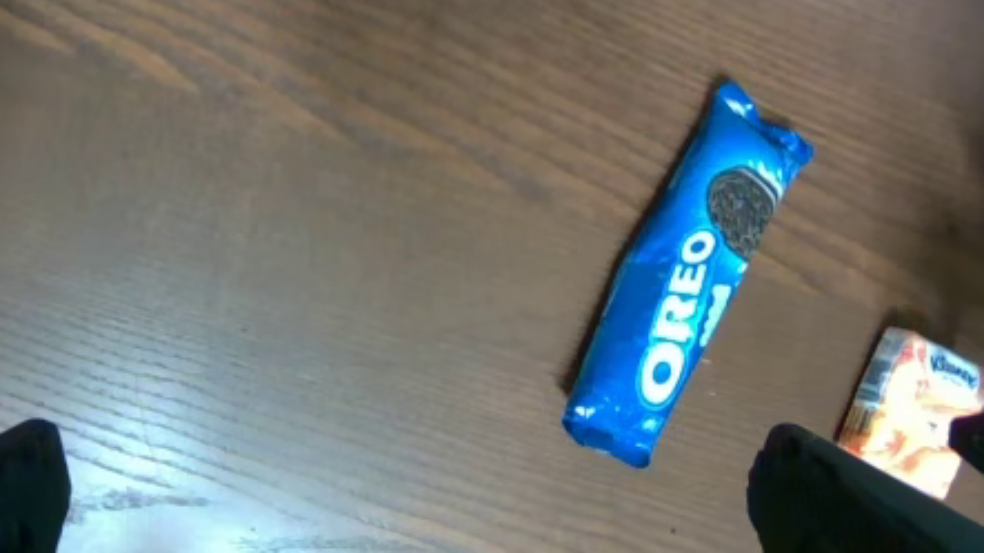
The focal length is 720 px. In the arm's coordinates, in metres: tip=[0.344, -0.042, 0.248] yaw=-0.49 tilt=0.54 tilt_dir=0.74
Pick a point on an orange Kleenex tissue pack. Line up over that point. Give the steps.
Orange Kleenex tissue pack: pixel (909, 405)
Spot straight below the gripper: (297, 302)
Offset right in the image ≈ 0.320 m
Offset up in the image ≈ -0.054 m
Image right, in the arm's axes = (cos(yaw), sin(yaw)) = (cos(-0.49), sin(-0.49)) = (0.882, -0.471)
Image up, in the arm's axes = (-sin(yaw), cos(yaw)) = (0.471, 0.882)
Move = offset right · image right + offset up · image up = 0.320 · (0.882, -0.471) + (-0.054) · (0.471, 0.882) = (0.257, -0.198) m
New position = tip + move = (0.344, -0.042) + (0.257, -0.198) = (0.601, -0.240) m
Distance to move = √(0.257² + (-0.198)²) = 0.324 m
Lined up to begin with (within 0.02 m)? 0.324 ≥ 0.02, so no
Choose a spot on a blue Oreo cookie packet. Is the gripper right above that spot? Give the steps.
Blue Oreo cookie packet: pixel (683, 278)
Spot straight below the gripper: (297, 302)
Offset right in the image ≈ 0.183 m
Offset up in the image ≈ 0.014 m
Image right, in the arm's axes = (cos(yaw), sin(yaw)) = (cos(-0.49), sin(-0.49)) = (0.882, -0.471)
Image up, in the arm's axes = (-sin(yaw), cos(yaw)) = (0.471, 0.882)
Move = offset right · image right + offset up · image up = 0.183 · (0.882, -0.471) + 0.014 · (0.471, 0.882) = (0.168, -0.074) m
New position = tip + move = (0.344, -0.042) + (0.168, -0.074) = (0.512, -0.116) m
Distance to move = √(0.168² + (-0.074)²) = 0.184 m
Lined up (within 0.02 m)? 0.184 ≥ 0.02, so no
